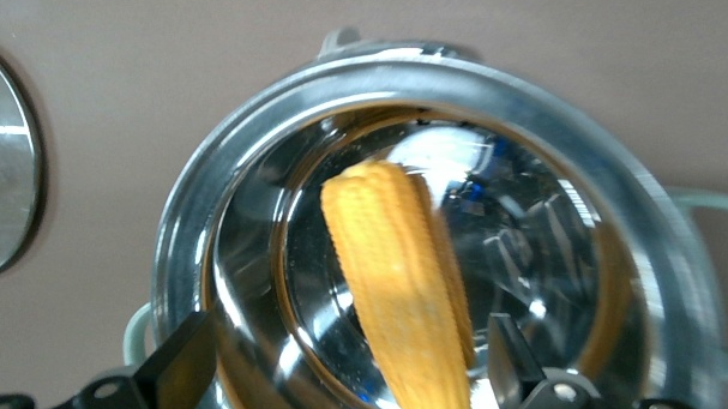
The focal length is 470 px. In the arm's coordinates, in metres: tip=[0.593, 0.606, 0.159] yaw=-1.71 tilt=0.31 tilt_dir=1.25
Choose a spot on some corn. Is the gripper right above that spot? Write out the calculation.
Corn: at (397, 299)
Spot straight below the gripper: (385, 291)
Gap right in the image ≈ 0.006 m
Gap up in the image ≈ -0.003 m
Image right, in the arm's axes = (cos(yaw), sin(yaw)) = (cos(-1.71), sin(-1.71)) = (-0.139, -0.990)
Image up, in the arm's axes = (-sin(yaw), cos(yaw)) = (0.990, -0.139)
Move = gap right * image right + gap up * image up = 0.006 * (-0.139, -0.990) + (-0.003) * (0.990, -0.139) = (-0.004, -0.006) m
New position = tip + move = (0.593, 0.606) + (-0.004, -0.006) = (0.589, 0.600) m
Distance to move = sqrt((-0.004)^2 + (-0.006)^2) = 0.007 m
Lined up (within 0.02 m)? 0.007 < 0.02, so yes
